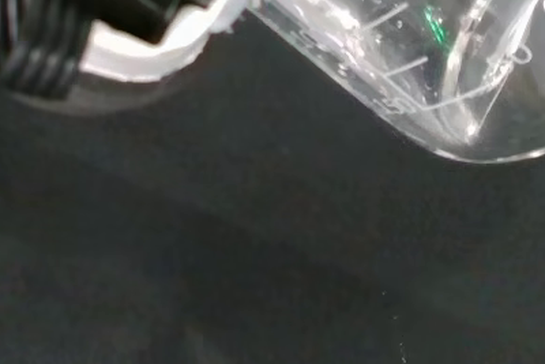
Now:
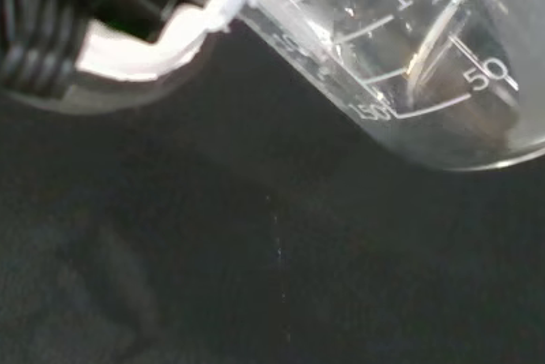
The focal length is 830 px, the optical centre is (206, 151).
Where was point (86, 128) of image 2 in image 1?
[150, 212]
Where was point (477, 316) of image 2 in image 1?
out of view
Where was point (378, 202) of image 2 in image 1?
[502, 292]
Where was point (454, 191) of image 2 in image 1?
out of view
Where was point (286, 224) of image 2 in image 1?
[388, 317]
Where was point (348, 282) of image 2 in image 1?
out of view
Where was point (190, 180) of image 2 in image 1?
[267, 267]
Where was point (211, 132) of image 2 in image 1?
[289, 213]
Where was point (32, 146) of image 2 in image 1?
[92, 232]
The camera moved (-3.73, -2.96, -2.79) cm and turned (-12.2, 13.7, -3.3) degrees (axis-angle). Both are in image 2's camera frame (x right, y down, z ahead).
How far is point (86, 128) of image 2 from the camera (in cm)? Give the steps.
Same point in image 1: (150, 212)
Lens distortion: small
Without the rotation = (150, 212) rotated by (12.2, -13.7, 3.3) degrees = (-57, 23)
Disparity in x = -57 - 86 = -143 px
Pixels from centre = -57 - 206 = -263 px
Depth = (focal length × move right - pixels from centre × move ahead) / disparity = (830 × (-3.73) - (-263) × (-2.79)) / (-143) = (-3095.9 - 733.77) / (-143) = -3829.67 / (-143) = 26.8 cm
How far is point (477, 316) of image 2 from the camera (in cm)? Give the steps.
Same point in image 1: out of view, so can't triangulate
Depth by eye ≈ 32.9 cm
